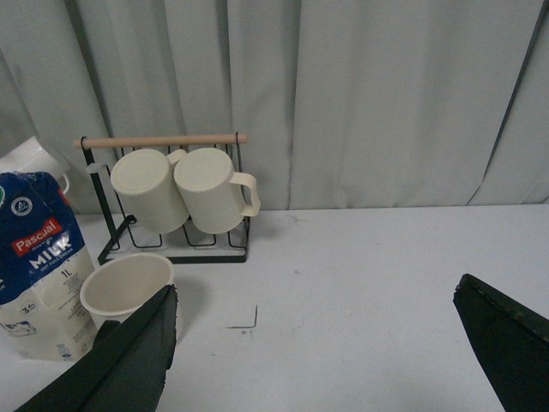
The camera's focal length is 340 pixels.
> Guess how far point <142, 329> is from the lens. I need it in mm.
79 mm
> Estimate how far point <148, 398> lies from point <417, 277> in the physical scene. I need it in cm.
47.5 cm
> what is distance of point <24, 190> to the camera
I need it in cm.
30.2 cm
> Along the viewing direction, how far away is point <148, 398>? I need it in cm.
8.1 cm
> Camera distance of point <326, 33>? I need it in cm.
45.5 cm
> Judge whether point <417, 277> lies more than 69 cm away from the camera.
nope
